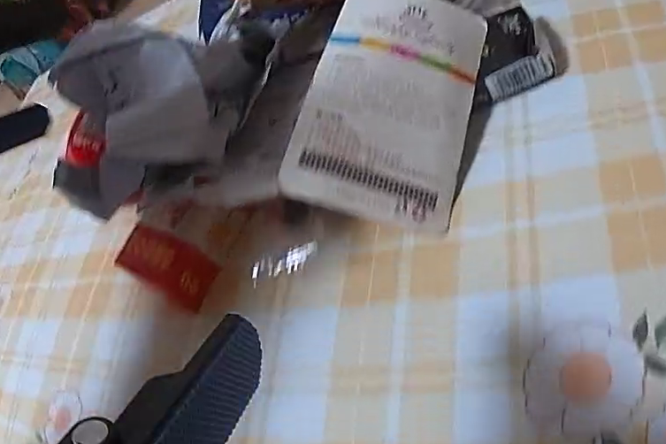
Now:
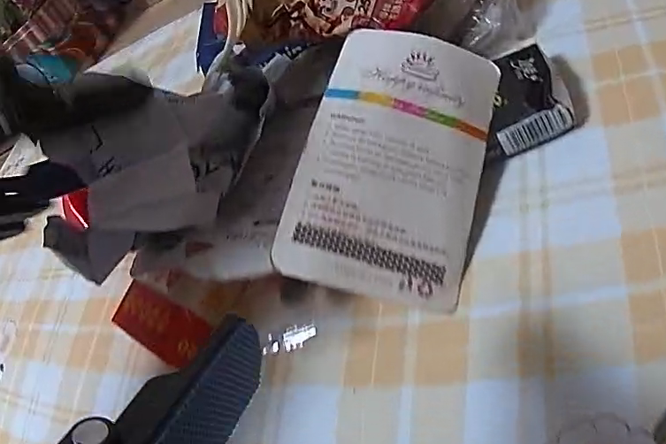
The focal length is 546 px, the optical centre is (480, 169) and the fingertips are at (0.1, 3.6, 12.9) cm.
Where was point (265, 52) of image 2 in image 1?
[271, 11]
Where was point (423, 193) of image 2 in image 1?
[418, 127]
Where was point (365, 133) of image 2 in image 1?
[366, 72]
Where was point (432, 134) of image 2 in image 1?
[426, 77]
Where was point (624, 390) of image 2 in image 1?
[606, 299]
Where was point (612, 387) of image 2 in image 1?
[594, 295]
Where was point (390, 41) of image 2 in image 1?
out of view
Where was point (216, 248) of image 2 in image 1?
[223, 179]
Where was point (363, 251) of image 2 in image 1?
[362, 177]
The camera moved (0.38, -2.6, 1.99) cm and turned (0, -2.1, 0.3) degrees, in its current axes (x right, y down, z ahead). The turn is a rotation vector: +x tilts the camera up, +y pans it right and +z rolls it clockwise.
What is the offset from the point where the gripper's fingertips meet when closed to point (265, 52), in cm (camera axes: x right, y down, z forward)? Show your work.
Same point in image 1: (271, 11)
Lens distortion: too large to triangulate
Estimated depth ≈ 24.8 cm
Right of the camera ≈ -10.5 cm
Down from the camera ≈ -5.7 cm
From the fingertips = (right, down, depth) - fingertips = (-10.5, -5.7, 24.8) - (0.1, 3.6, 12.9) = (-10.6, -9.3, 11.9) cm
If I closed now, would that point be between the fingertips? no
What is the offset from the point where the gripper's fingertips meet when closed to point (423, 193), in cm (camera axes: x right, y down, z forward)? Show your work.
Same point in image 1: (418, 127)
Lens distortion: small
With the camera's turn undone = (418, 127) rotated by (0, 2.1, -0.3) degrees = (438, 127)
Shift in y = 127 - 193 = -66 px
Pixels from centre = 127 - 169 = -42 px
Depth = (focal length * move down - pixels from centre * move ahead) / shift = (546 * (-2.6) - (-42) * 1.99) / (-66) = (-1419.6 - (-83.58)) / (-66) = -1336.02 / (-66) = 20.2 cm
Right of the camera = (x - centre x) * depth / focal length = (423 - 480) * 20.2 / 546 = -2.1 cm
Down from the camera = (y - centre y) * depth / focal length = (193 - 169) * 20.2 / 546 = 0.9 cm
From the fingertips = (right, down, depth) - fingertips = (-2.1, 0.9, 20.2) - (0.1, 3.6, 12.9) = (-2.2, -2.7, 7.3) cm
If I closed now, would that point be between the fingertips? no
